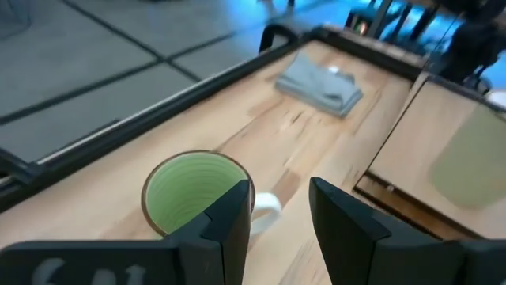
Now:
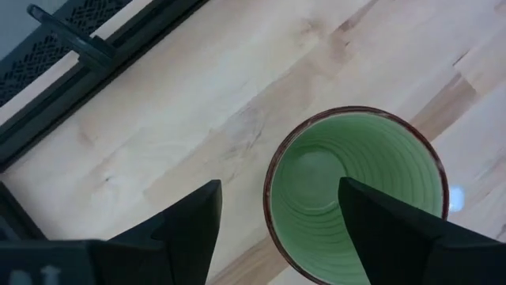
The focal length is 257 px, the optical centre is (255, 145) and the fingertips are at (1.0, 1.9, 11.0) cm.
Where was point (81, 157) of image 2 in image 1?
out of view
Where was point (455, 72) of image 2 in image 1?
[285, 168]
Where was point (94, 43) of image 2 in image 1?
[34, 167]
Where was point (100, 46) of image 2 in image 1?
[37, 168]
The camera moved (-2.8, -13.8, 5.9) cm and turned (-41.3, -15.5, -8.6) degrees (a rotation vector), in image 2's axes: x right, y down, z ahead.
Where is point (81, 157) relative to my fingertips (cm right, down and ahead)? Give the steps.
Same point in image 1: out of view, so can't triangulate
Estimated depth ≈ 22.8 cm
Right of the camera ≈ -15.6 cm
Down from the camera ≈ 1.1 cm
Offset = (right, down, depth) - fingertips = (-15.6, 1.1, 22.8) - (1.0, 1.9, 11.0) = (-16.6, -0.8, 11.8) cm
Would the fingertips close on that exact spot? no
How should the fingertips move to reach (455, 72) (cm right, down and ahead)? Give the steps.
Same point in image 1: (285, 168)
Lens distortion: small
Without the rotation = (285, 168) rotated by (41.3, 15.5, 8.6) degrees = (392, -38)
Parallax in y = -38 - 72 = -110 px
Pixels from centre = -38 - 145 = -183 px
Depth = (focal length * move down - pixels from centre * move ahead) / parallax = (257 * (-13.8) - (-183) * 5.9) / (-110) = (-3546.6 - (-1079.7)) / (-110) = -2466.9 / (-110) = 22.4 cm
Right of the camera ≈ 17.6 cm
Down from the camera ≈ -6.5 cm
Offset = (right, down, depth) - fingertips = (17.6, -6.5, 22.4) - (1.0, 1.9, 11.0) = (16.6, -8.4, 11.4) cm
Would the fingertips close on that exact spot? no
